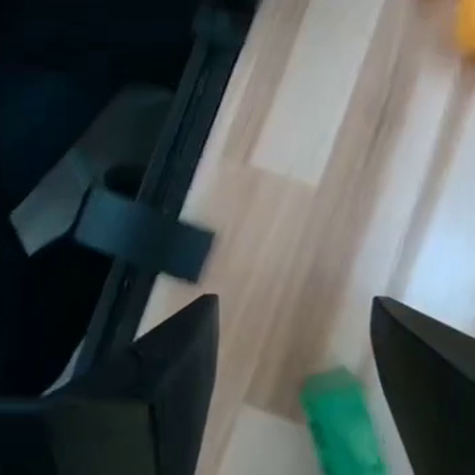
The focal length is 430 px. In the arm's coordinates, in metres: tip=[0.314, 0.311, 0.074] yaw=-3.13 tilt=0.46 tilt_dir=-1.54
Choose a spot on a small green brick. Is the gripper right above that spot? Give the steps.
Small green brick: at (333, 403)
Where the gripper would land: (280, 299)
Gap right in the image ≈ 0.019 m
Gap up in the image ≈ -0.037 m
Image right, in the arm's axes = (cos(yaw), sin(yaw)) = (cos(-3.13), sin(-3.13)) = (-1.000, -0.012)
Image up, in the arm's axes = (-sin(yaw), cos(yaw)) = (0.012, -1.000)
Move = gap right × image right + gap up × image up = 0.019 × (-1.000, -0.012) + (-0.037) × (0.012, -1.000) = (-0.019, 0.037) m
Target = tip + move = (0.314, 0.311) + (-0.019, 0.037) = (0.295, 0.348) m
Distance to move = √((-0.019)² + 0.037²) = 0.042 m
Lined up (within 0.02 m)? 0.042 ≥ 0.02, so no
